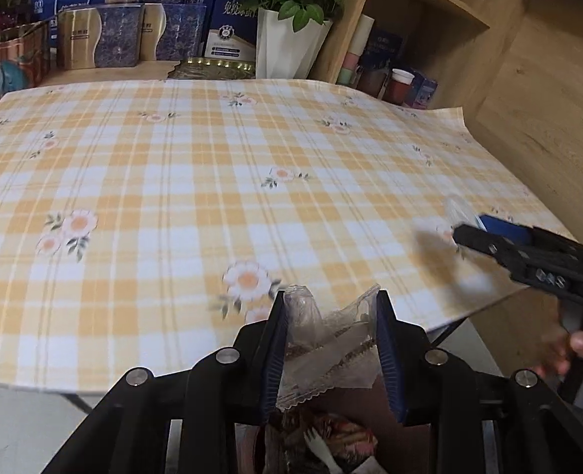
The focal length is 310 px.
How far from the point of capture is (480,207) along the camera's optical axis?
449 millimetres

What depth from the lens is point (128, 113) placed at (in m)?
0.395

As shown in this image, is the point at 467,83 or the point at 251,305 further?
the point at 467,83

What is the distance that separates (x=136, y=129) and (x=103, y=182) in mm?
123

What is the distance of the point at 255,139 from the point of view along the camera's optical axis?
0.416 metres

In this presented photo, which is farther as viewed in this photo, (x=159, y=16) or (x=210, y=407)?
(x=159, y=16)

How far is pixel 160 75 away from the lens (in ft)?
1.992

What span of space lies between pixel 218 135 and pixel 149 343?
0.298 m

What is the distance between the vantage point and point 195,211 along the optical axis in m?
0.291

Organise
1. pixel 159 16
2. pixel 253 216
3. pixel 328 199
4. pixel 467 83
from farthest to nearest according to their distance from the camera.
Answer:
pixel 467 83 → pixel 159 16 → pixel 328 199 → pixel 253 216

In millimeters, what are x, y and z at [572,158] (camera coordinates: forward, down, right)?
(529, -196, 723)

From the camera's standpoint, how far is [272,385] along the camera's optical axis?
7.7 cm

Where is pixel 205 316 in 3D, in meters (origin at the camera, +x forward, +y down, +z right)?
(0.219, 0.059, -0.065)

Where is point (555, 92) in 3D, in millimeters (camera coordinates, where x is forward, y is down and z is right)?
(537, -392, 709)

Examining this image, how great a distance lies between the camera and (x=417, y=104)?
85.8cm

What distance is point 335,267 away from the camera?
11.16 inches

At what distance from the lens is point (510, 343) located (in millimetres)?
740

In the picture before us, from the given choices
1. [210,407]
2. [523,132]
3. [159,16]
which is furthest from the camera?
[523,132]

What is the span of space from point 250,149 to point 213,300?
9.10 inches

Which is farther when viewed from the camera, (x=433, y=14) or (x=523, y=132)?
(x=433, y=14)

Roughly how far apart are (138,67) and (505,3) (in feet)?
3.373

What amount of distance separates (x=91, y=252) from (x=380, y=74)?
0.812 metres

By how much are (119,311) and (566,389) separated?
0.376m
